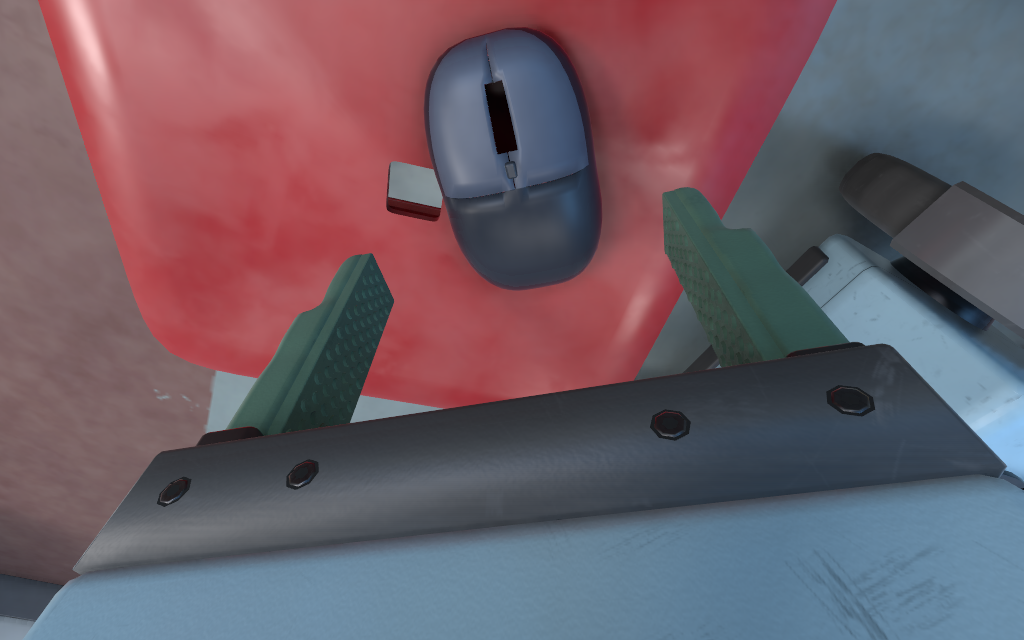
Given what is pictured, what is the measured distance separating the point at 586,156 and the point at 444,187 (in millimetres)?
55

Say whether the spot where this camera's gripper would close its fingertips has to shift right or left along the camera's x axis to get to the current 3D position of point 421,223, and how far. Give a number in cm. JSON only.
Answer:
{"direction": "left", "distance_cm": 4.3}

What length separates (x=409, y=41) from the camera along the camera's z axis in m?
0.169

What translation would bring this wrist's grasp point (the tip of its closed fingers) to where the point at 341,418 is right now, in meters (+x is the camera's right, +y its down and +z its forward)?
(-0.044, 0.047, -0.035)

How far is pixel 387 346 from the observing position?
258 mm

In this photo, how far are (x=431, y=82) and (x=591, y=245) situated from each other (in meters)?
0.086

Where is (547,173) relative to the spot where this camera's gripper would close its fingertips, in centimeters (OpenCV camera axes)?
(1.1, -3.1, 2.0)

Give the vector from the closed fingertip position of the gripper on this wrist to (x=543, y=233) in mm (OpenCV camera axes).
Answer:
(11, -11, 32)

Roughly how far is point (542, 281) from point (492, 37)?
0.094 meters

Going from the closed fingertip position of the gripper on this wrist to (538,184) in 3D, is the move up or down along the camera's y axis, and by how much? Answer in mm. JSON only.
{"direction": "up", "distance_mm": 28}

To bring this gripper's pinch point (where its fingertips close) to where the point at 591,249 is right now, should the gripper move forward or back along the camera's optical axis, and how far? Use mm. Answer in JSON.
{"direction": "forward", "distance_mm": 45}

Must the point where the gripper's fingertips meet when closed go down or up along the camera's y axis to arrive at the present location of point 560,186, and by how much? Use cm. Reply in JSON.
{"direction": "up", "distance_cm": 2.7}

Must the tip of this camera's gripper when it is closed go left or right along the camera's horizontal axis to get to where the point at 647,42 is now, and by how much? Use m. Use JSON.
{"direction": "right", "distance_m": 0.047}

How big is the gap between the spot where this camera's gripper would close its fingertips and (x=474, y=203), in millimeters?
38

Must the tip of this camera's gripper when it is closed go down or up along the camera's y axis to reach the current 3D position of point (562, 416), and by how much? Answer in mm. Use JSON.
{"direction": "down", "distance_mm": 35}

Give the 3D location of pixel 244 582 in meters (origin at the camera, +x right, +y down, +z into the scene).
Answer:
(-0.031, 0.030, 0.054)

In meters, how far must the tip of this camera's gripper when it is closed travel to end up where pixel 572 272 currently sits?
0.058

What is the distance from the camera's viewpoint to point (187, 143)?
0.631 ft

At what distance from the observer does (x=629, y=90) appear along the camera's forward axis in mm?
178

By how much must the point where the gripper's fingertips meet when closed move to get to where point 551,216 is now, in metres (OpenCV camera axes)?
(0.013, -0.017, 0.027)
